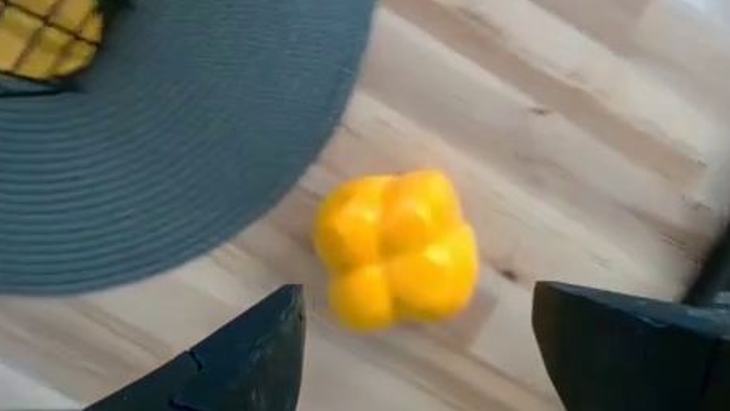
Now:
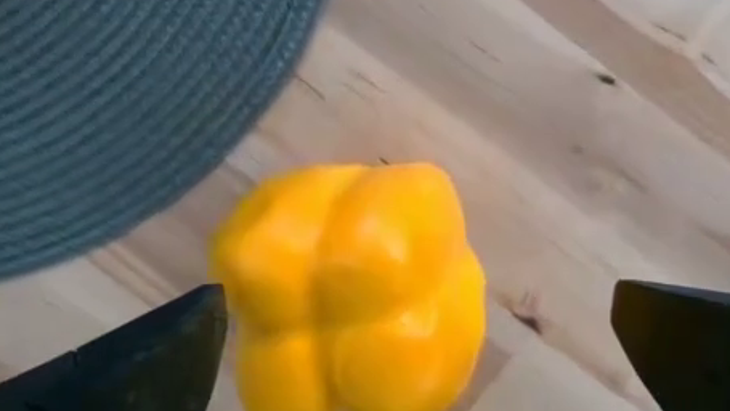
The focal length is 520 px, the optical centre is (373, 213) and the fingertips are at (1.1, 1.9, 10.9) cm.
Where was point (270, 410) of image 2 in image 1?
[360, 313]
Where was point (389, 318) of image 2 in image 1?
[423, 250]
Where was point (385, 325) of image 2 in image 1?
[422, 254]
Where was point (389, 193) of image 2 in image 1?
[417, 184]
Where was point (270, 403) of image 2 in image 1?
[360, 309]
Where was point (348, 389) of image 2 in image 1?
[404, 294]
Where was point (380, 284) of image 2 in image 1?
[416, 231]
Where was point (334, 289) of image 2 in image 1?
[392, 236]
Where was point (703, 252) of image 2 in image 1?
[616, 218]
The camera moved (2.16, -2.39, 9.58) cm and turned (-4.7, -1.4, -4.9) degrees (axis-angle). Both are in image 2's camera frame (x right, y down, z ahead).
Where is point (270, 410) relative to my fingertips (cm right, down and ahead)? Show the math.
Same point in image 1: (360, 313)
Lens distortion: small
Without the rotation = (360, 313) rotated by (4.7, 1.4, 4.9) degrees = (366, 268)
Parallax in y = 268 − 410 = -142 px
Pixels from centre = 268 − 213 = 55 px
Depth = (focal length × move down − pixels from centre × move ahead) / parallax = (520 × (-2.39) − 55 × 9.58) / (-142) = (-1242.8 − 526.9) / (-142) = -1769.7 / (-142) = 12.5 cm
Right of the camera = (x − centre x) × depth / focal length = (270 − 373) × 12.5 / 520 = -2.5 cm
Down from the camera = (y − centre y) × depth / focal length = (410 − 213) × 12.5 / 520 = 4.7 cm
Offset = (right, down, depth) − fingertips = (-2.5, 4.7, 12.5) − (1.1, 1.9, 10.9) = (-3.6, 2.8, 1.6) cm
Is that point where the fingertips would close? no
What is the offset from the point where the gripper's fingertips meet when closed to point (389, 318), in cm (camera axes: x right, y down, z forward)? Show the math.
Same point in image 1: (423, 250)
Lens distortion: small
Without the rotation = (423, 250) rotated by (4.7, 1.4, 4.9) degrees = (434, 212)
Parallax in y = 212 − 318 = -106 px
Pixels from centre = 212 − 213 = -1 px
Depth = (focal length × move down − pixels from centre × move ahead) / parallax = (520 × (-2.39) − (-1) × 9.58) / (-106) = (-1242.8 − (-9.58)) / (-106) = -1233.22 / (-106) = 11.6 cm
Right of the camera = (x − centre x) × depth / focal length = (389 − 373) × 11.6 / 520 = 0.4 cm
Down from the camera = (y − centre y) × depth / focal length = (318 − 213) × 11.6 / 520 = 2.3 cm
Offset = (right, down, depth) − fingertips = (0.4, 2.3, 11.6) − (1.1, 1.9, 10.9) = (-0.7, 0.4, 0.7) cm
Is that point where the fingertips would close? yes
